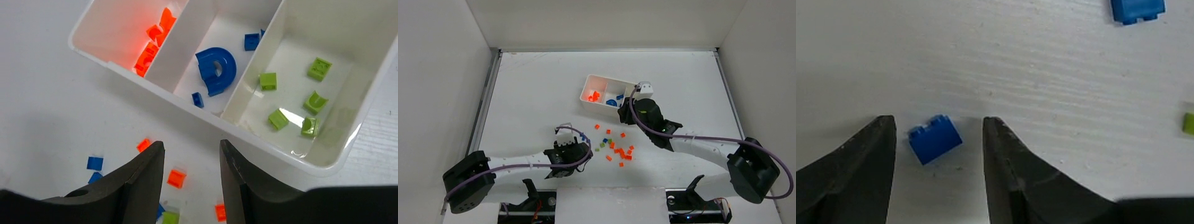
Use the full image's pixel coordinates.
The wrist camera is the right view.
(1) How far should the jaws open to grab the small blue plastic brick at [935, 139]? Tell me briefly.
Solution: Roughly 1.7 centimeters.
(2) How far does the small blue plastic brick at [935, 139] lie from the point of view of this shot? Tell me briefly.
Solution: Roughly 14.8 centimeters.
